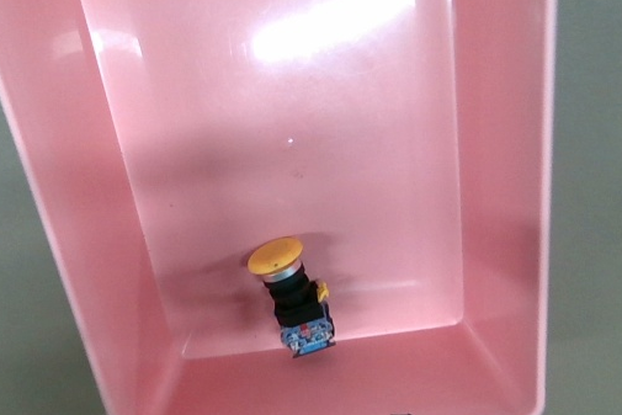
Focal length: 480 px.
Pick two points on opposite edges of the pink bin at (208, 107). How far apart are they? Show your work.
Physical span ≈ 24.3 cm
Opposite edges: (40, 210), (548, 210)
Span in pixels = 548 - 40 = 508 px
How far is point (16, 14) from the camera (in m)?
0.234
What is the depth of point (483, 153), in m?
0.261
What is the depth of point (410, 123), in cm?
30.0
